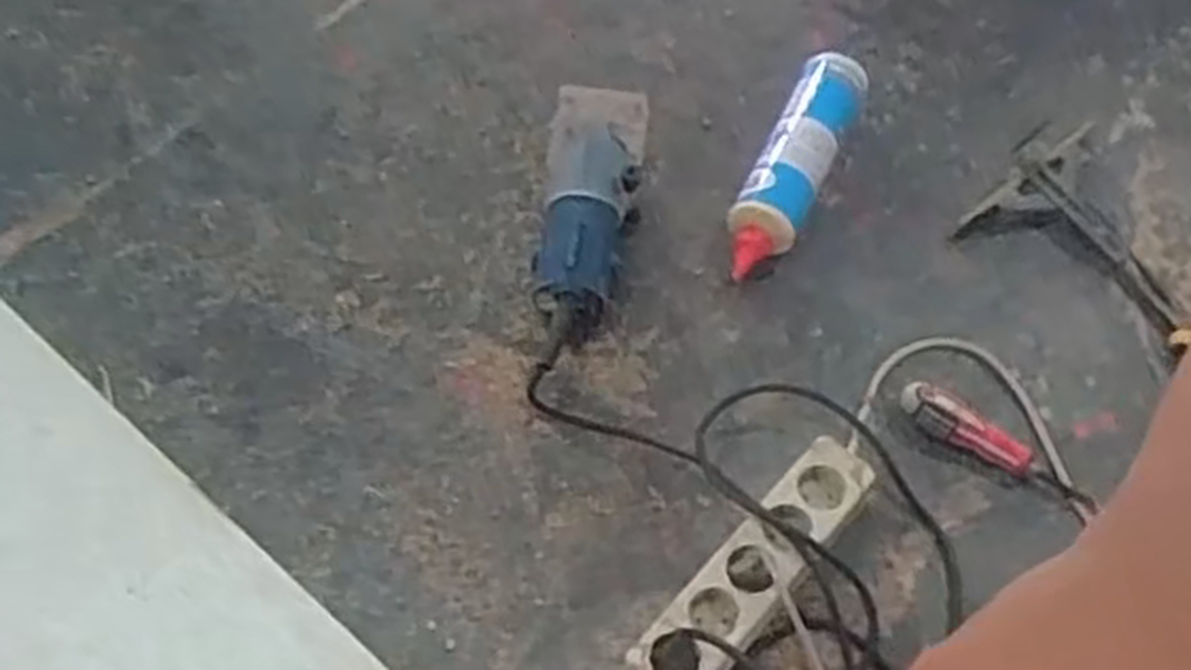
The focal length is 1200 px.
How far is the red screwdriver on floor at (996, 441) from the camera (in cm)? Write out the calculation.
Opposite edges: (903, 386), (1092, 513)
Actual span parallel to the image plane ≈ 19.0 cm
Span in pixels = √((1092 - 903)² + (513 - 386)²) = 228 px
Depth = focal length · actual span / span in pixels = 1200 · 19.0 / 228 = 100.0 cm
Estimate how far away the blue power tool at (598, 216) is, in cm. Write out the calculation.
Opposite edges: (605, 88), (569, 344)
Actual span parallel to the image plane ≈ 23.2 cm
Span in pixels = √((605 - 569)² + (344 - 88)²) = 259 px
Depth = focal length · actual span / span in pixels = 1200 · 23.2 / 259 = 107.5 cm
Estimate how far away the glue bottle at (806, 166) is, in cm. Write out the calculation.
Opposite edges: (848, 56), (735, 281)
Actual span parallel to the image plane ≈ 24.1 cm
Span in pixels = √((848 - 735)² + (281 - 56)²) = 252 px
Depth = focal length · actual span / span in pixels = 1200 · 24.1 / 252 = 114.8 cm
